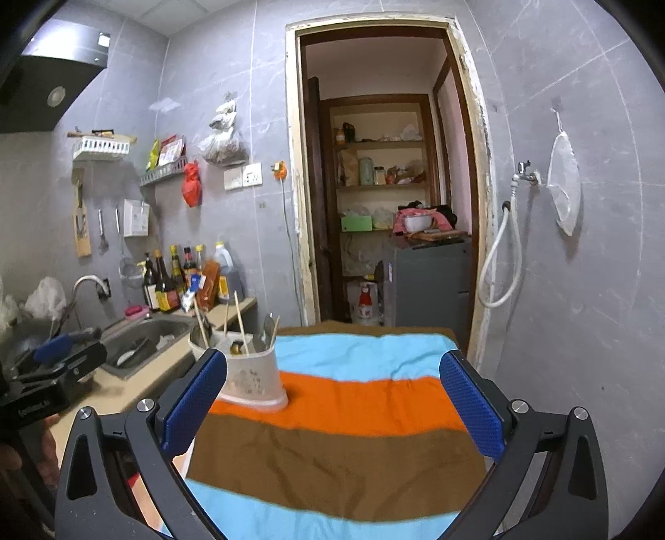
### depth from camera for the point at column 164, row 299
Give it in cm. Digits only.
89

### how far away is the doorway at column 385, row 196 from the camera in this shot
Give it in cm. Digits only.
213

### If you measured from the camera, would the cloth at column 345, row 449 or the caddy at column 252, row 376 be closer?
cloth

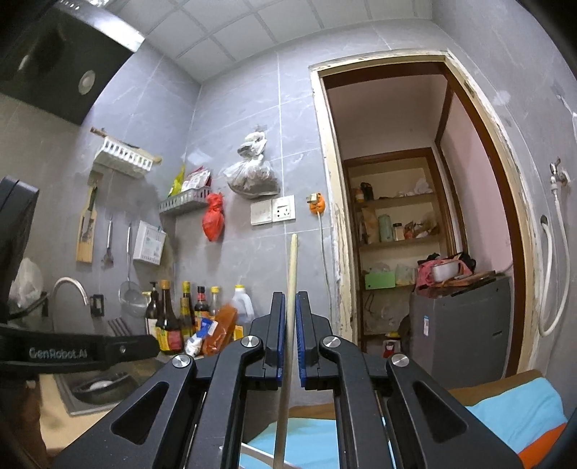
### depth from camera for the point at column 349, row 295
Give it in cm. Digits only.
65

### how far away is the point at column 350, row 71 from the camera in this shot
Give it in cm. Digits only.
82

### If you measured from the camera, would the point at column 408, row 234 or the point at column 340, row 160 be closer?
point at column 340, row 160

